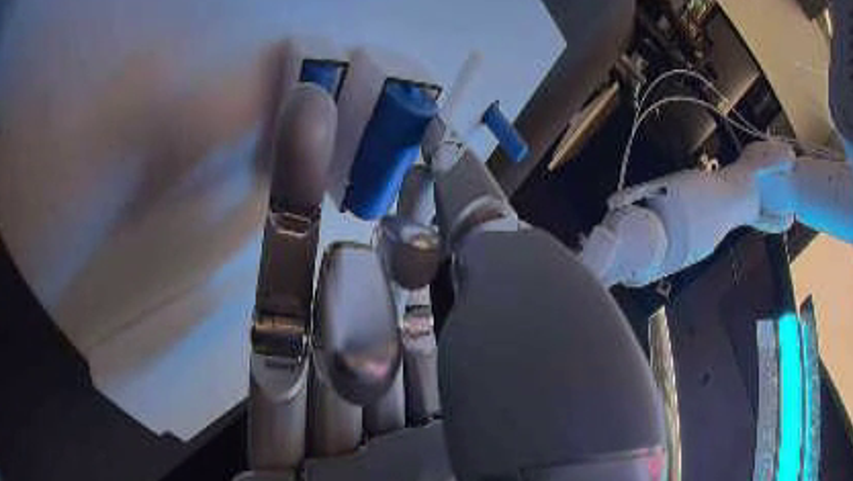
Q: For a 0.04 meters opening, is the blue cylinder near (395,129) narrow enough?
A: Yes
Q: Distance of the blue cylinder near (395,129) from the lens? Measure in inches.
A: 4.5 inches
